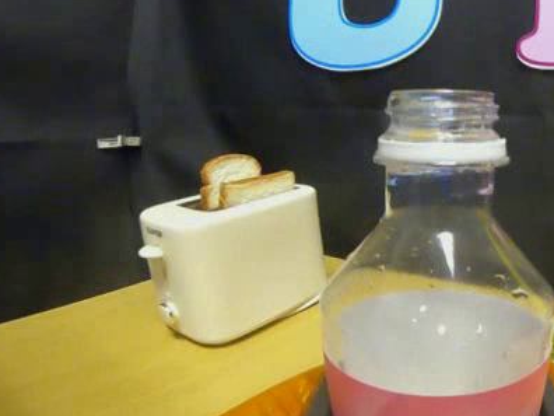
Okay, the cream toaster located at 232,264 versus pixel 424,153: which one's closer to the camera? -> Checking the cream toaster located at 232,264 against pixel 424,153, the one with less depth is pixel 424,153.
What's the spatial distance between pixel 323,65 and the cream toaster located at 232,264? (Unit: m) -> A straight line from pixel 323,65 to the cream toaster located at 232,264 would be 0.418 metres long.
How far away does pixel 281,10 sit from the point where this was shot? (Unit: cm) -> In this image, the depth of pixel 281,10 is roughly 76.5 centimetres.
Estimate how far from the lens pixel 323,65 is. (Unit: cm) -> Pixel 323,65 is at a depth of 71.5 centimetres.
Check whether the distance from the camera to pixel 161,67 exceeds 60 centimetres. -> yes
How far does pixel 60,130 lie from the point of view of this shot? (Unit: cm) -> Pixel 60,130 sits 100.7 centimetres from the camera.
